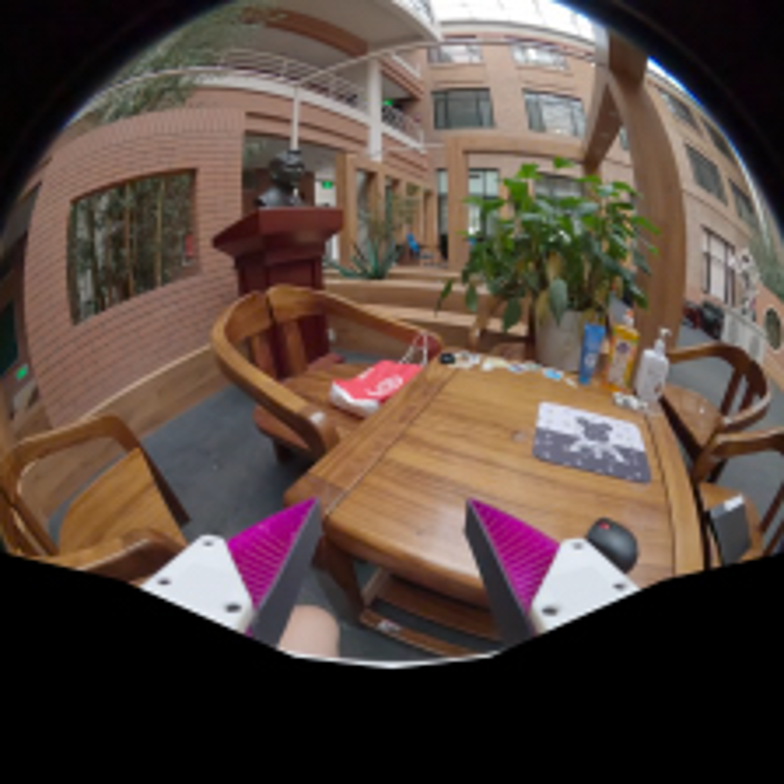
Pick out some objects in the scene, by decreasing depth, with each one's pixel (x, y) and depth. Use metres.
1. wooden armchair: [523, 337]; 1.696 m
2. dark red wooden pedestal: [267, 246]; 1.356 m
3. black bust statue: [285, 169]; 1.312 m
4. red bag: [362, 393]; 0.943 m
5. blue tube: [593, 334]; 0.648 m
6. wooden armchair: [295, 411]; 0.647 m
7. yellow bottle: [624, 337]; 0.593 m
8. gray mouse pad: [565, 435]; 0.519 m
9. black computer mouse: [607, 537]; 0.283 m

